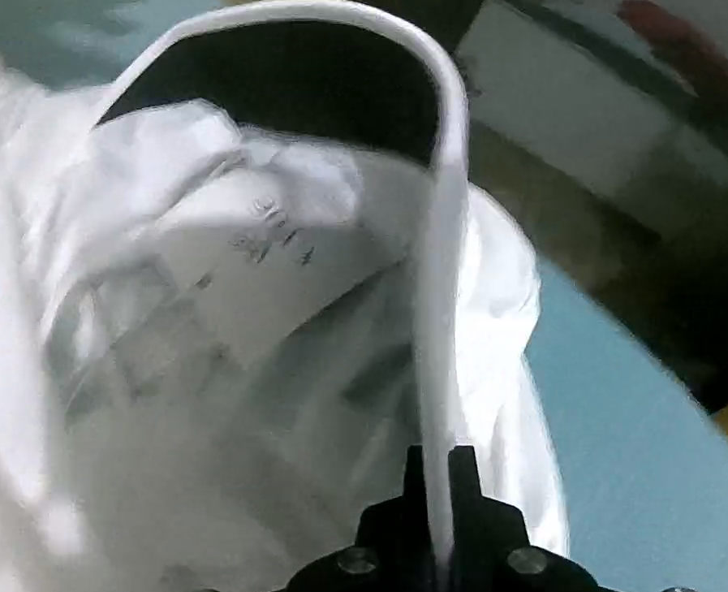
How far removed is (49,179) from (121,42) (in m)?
0.150

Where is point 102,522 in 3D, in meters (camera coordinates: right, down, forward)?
(-0.078, 0.062, 0.119)

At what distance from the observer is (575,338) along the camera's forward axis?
22.6 cm

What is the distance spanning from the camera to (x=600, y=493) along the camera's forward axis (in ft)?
0.571

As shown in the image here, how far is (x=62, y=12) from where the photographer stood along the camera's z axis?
0.876 feet

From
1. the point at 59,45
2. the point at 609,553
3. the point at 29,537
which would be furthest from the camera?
the point at 59,45

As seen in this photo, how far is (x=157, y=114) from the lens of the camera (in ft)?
0.610

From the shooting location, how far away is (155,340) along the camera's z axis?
0.153 m

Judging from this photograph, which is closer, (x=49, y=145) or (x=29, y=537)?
(x=29, y=537)

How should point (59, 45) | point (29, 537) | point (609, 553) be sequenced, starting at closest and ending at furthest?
point (29, 537), point (609, 553), point (59, 45)

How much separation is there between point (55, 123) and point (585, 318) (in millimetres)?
270

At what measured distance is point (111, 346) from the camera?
0.150m

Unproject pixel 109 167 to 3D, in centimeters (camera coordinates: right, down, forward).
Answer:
(-10.1, -5.1, 17.5)

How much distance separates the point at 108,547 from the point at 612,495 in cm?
18.5

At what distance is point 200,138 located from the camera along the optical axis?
0.611 ft

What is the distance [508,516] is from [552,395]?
0.125m

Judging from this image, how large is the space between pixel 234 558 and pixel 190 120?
0.161 meters

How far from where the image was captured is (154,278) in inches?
6.37

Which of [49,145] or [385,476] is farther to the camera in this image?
[49,145]

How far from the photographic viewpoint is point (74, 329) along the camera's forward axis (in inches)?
5.81

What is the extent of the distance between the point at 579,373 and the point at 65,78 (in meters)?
0.315

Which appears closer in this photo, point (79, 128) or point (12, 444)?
point (12, 444)

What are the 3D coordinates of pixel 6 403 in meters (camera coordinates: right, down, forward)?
(-0.110, 0.029, 0.121)
